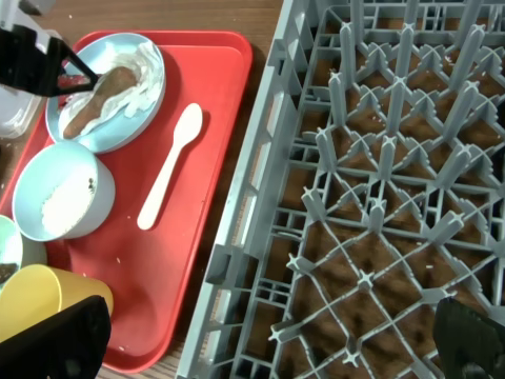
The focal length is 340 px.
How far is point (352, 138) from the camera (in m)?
0.351
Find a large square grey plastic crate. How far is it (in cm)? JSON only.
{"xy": [420, 194], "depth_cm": 31.7}
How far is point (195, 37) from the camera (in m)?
0.452
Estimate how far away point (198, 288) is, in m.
0.357
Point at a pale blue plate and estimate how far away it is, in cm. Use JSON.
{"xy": [119, 131], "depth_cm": 44.3}
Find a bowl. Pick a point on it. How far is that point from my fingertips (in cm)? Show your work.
Where the fingertips would meet: at (270, 314), depth ~ 9.5 cm
Bowl: at (65, 167), depth ~ 42.4 cm
Forward = object depth - fingertip depth = 42.4 - 9.5 = 32.9 cm
Right of the fingertips ~ -25.7 cm
Down from the fingertips ~ -6.1 cm
Straight-line distance = sqrt(forward**2 + right**2 + down**2) = sqrt(32.9**2 + (-25.7)**2 + (-6.1)**2) = 42.2 cm
